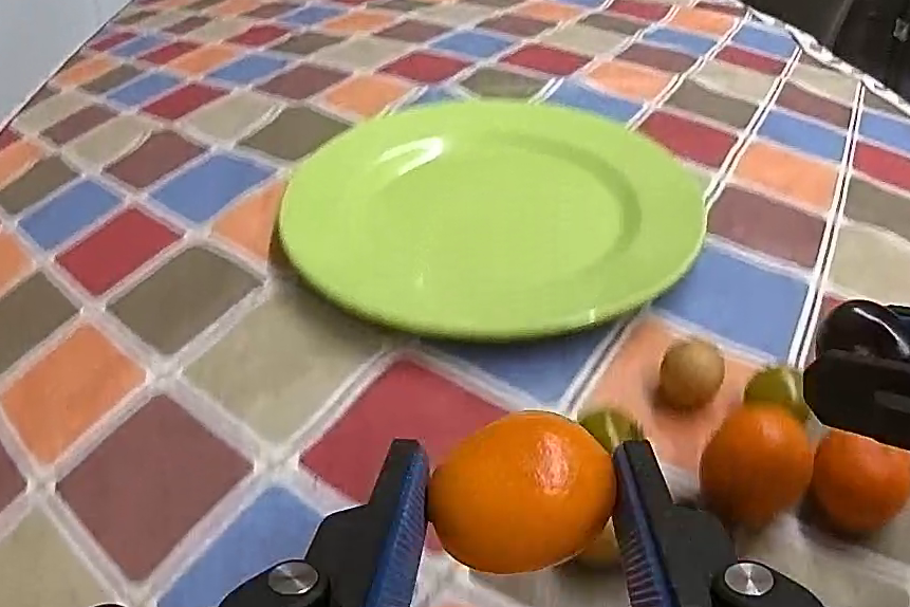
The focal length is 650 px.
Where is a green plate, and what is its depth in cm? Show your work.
Position in the image: (447, 220)
Opposite edges: (279, 221), (704, 221)
Span in pixels = 704 - 279 = 425 px
Real span ≈ 21.2 cm
Depth = focal length * real span / span in pixels = 650 * 21.2 / 425 = 32.4 cm
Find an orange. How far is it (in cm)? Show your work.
Position in the image: (523, 492)
Opposite edges: (438, 535), (605, 452)
Span in pixels = sqrt((605 - 438)^2 + (535 - 452)^2) = 186 px
Real span ≈ 3.4 cm
Depth = focal length * real span / span in pixels = 650 * 3.4 / 186 = 11.9 cm
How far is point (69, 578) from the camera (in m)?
0.174
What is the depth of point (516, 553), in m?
0.107
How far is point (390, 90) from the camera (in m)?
0.482
